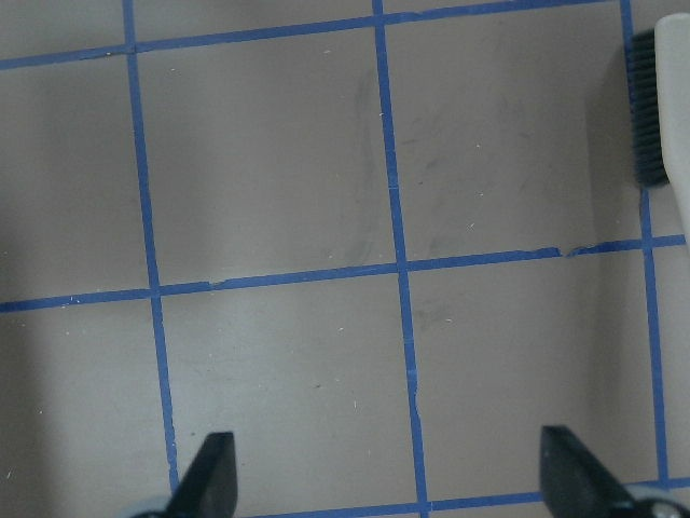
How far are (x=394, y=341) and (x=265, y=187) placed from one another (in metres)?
0.195

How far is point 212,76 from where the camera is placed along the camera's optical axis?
1.586ft

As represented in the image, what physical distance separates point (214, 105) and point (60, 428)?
35.6cm

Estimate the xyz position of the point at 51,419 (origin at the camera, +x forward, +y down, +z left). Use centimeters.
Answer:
(49.9, 15.9, 29.5)

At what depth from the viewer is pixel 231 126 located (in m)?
0.485

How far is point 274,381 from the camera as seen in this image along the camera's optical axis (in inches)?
19.40

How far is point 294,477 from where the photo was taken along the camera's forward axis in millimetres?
495

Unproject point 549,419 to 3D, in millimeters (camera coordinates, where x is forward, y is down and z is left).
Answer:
(488, 155, -198)

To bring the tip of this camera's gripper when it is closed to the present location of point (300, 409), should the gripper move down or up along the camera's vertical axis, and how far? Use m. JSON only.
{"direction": "down", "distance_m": 0.089}

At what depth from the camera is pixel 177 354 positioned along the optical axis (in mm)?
494

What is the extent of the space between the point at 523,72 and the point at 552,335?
0.254 m

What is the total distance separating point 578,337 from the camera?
0.485 meters

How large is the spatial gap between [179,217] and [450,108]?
28.3 centimetres

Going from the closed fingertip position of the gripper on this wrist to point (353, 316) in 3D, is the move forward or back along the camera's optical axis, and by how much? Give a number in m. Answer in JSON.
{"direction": "forward", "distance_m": 0.329}

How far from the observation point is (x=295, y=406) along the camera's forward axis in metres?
0.493

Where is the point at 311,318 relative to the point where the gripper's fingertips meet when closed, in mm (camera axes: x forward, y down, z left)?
(330, -1, 47)

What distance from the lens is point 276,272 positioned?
489mm

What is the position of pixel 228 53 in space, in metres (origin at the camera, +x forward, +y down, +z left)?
(0.483, -0.200, 0.114)

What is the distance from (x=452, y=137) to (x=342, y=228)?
137mm

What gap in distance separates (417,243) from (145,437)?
33.2cm

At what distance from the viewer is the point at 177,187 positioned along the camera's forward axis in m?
0.488

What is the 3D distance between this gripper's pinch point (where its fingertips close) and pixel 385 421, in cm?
34.7
